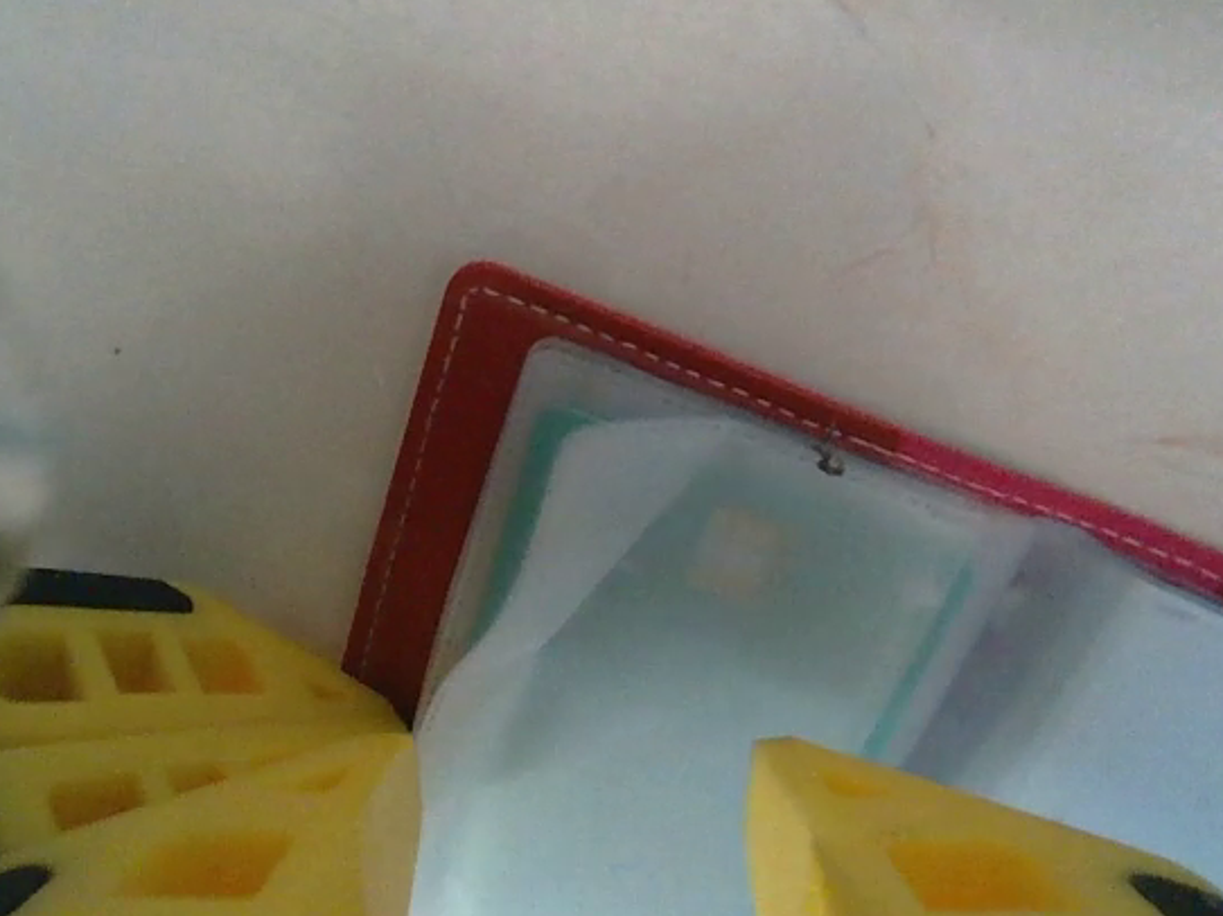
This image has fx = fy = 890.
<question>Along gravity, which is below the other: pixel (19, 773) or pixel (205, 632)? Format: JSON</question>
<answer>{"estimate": "pixel (205, 632)"}</answer>
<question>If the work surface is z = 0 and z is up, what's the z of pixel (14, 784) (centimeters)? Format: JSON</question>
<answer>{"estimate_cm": 5.5}</answer>
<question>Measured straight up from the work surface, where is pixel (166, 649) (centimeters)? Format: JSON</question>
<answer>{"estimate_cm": 2.6}</answer>
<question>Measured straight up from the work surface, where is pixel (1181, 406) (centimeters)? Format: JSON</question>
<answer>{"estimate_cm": 0.0}</answer>
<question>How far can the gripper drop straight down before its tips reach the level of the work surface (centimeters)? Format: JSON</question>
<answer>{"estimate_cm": 3.5}</answer>
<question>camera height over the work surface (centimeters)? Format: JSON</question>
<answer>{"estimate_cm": 11.3}</answer>
